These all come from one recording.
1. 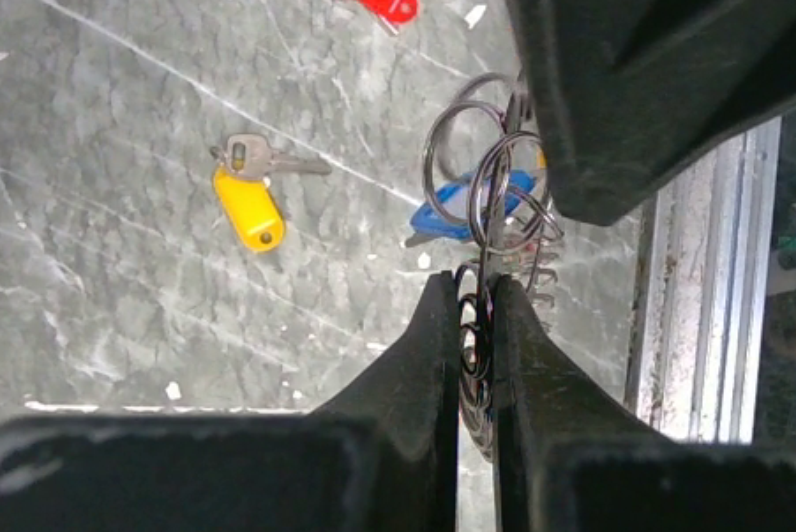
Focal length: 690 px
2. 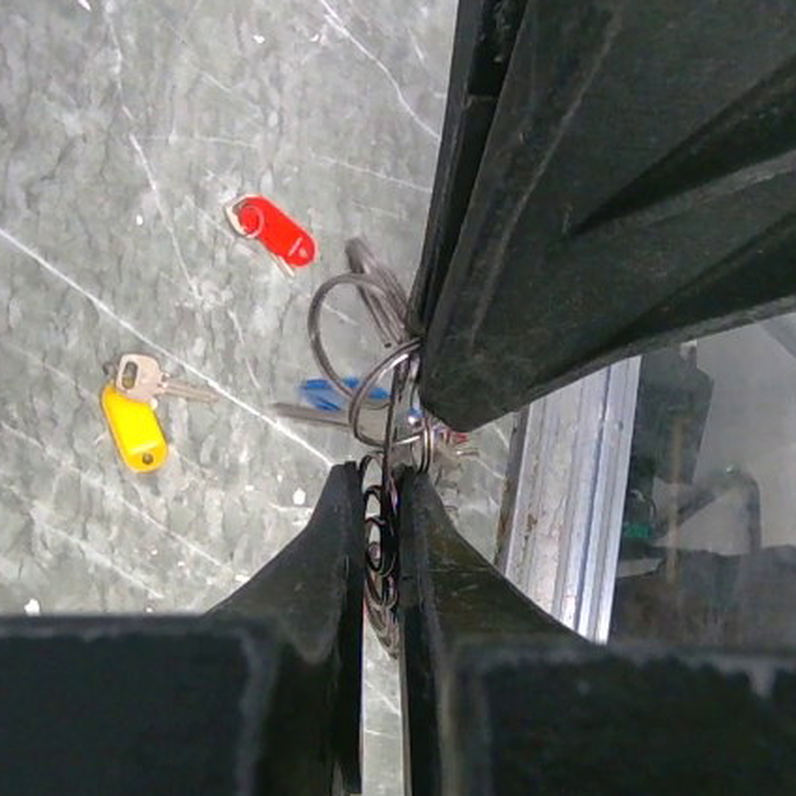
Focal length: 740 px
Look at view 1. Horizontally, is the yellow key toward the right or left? left
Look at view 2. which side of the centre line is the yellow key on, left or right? left
